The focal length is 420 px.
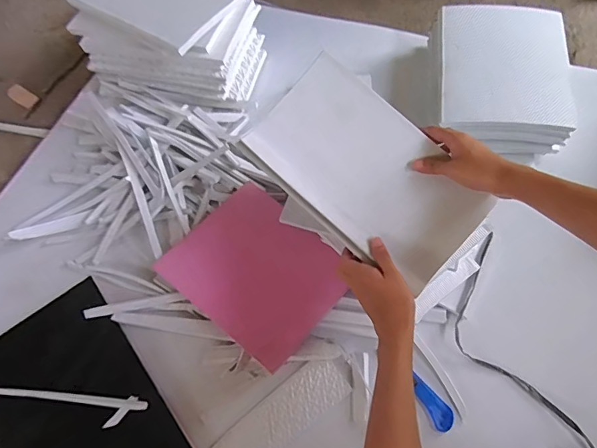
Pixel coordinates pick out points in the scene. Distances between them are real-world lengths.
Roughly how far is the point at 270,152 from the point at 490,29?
524 mm

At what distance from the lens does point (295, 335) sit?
664 millimetres

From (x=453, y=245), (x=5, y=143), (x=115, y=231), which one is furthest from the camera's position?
(x=5, y=143)

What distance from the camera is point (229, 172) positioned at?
79.6 cm

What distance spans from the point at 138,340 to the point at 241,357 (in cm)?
17.6

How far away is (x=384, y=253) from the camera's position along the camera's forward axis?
464 millimetres

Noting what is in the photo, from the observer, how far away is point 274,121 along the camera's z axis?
49.8cm

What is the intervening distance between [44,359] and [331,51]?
29.72 inches

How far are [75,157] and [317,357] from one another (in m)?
0.618

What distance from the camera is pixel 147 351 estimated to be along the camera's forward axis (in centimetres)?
71.2

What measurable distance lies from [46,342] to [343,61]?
0.734 meters

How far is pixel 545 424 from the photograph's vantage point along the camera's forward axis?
1.811ft

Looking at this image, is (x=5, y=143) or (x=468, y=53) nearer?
(x=468, y=53)

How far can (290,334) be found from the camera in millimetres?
663

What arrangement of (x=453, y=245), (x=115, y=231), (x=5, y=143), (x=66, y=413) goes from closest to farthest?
(x=453, y=245), (x=66, y=413), (x=115, y=231), (x=5, y=143)

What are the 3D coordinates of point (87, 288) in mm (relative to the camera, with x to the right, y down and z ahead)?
(-344, 108, 775)

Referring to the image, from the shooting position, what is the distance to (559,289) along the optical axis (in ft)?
2.071

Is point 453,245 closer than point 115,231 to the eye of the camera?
Yes

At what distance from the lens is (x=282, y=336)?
66.0cm

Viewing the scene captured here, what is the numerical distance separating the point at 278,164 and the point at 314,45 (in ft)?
1.679

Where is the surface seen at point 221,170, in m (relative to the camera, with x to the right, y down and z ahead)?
(-0.131, -0.096, 0.794)

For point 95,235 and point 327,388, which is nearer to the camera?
point 327,388

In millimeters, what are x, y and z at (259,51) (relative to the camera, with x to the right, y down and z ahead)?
(-76, -365, 926)
